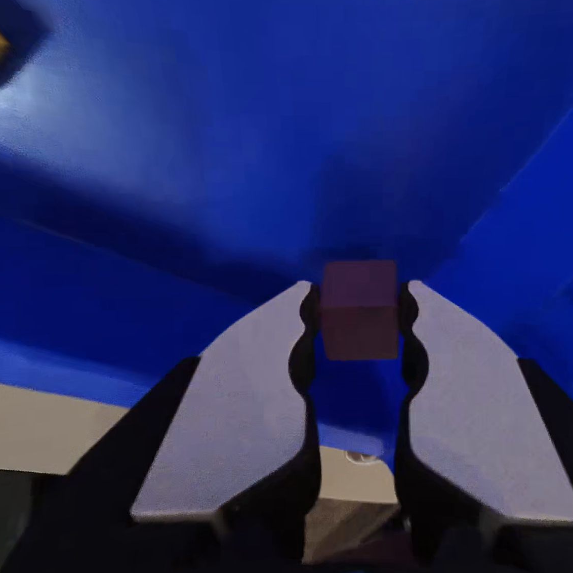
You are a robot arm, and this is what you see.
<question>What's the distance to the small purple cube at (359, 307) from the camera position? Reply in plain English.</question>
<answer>12.2 centimetres from the camera.</answer>
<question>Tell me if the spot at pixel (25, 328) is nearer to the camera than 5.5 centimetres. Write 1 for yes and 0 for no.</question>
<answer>0</answer>
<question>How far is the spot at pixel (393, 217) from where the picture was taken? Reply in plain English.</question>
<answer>15.1 centimetres, roughly.</answer>
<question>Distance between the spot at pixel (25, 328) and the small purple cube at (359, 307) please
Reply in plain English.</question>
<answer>Around 9.1 centimetres.</answer>
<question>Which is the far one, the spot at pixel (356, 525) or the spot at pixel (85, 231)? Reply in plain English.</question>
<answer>The spot at pixel (356, 525) lies farther out.</answer>
